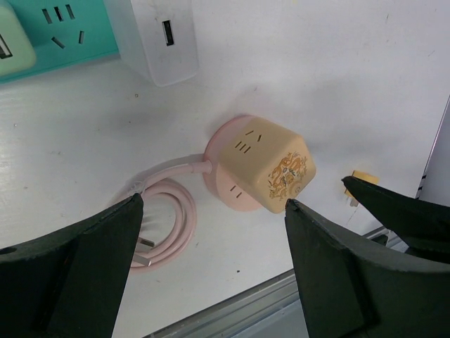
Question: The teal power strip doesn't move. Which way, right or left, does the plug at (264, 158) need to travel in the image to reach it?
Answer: Left

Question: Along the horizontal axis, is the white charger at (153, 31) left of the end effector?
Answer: Yes

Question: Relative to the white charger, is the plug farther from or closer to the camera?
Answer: Farther

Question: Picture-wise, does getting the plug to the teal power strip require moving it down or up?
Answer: Up

